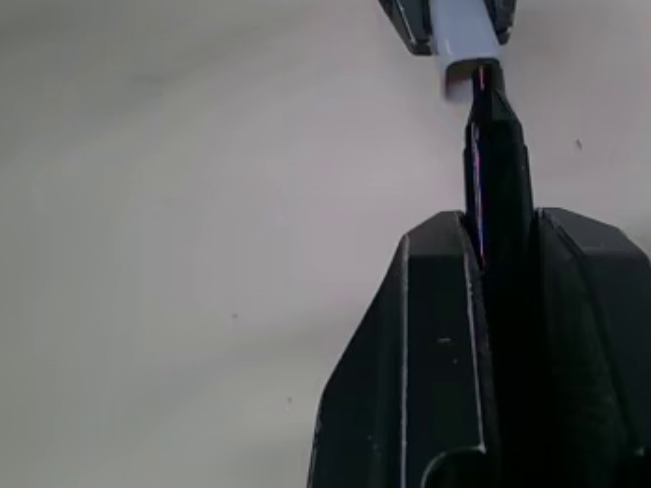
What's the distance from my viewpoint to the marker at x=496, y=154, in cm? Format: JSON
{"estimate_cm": 9.5}
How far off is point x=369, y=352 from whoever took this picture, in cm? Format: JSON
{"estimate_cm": 7.0}
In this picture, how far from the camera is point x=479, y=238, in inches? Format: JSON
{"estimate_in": 3.6}
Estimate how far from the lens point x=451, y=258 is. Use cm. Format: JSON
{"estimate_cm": 7.8}
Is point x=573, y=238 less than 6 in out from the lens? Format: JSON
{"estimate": true}
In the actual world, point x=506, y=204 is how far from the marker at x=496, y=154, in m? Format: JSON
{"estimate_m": 0.008}
